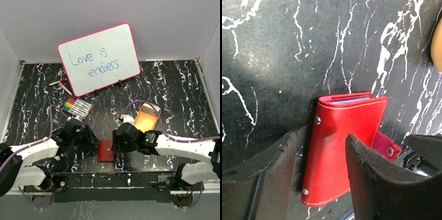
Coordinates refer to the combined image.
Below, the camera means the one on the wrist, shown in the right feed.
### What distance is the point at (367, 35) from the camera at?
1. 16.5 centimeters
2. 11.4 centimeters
1

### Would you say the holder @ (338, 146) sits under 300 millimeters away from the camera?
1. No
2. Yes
2

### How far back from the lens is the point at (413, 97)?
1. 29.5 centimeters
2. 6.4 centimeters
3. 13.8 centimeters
1

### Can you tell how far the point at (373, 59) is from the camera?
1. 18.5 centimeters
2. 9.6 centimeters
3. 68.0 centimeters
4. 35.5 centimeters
1

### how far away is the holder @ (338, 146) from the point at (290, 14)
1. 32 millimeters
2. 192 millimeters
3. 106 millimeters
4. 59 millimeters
3

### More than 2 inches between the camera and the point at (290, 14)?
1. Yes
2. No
1

